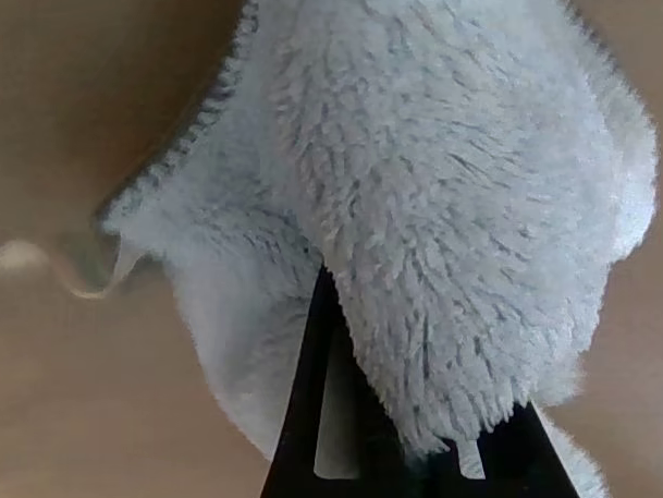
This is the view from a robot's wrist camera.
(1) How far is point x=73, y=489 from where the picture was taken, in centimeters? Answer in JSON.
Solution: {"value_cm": 19.8}
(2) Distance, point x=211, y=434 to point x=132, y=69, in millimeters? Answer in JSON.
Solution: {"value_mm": 107}
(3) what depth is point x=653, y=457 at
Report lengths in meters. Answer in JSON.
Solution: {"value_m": 0.287}
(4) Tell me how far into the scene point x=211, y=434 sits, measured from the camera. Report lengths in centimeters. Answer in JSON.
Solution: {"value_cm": 21.0}
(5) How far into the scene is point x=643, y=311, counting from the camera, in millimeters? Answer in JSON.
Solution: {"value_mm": 257}
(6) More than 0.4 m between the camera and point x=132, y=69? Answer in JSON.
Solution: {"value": false}
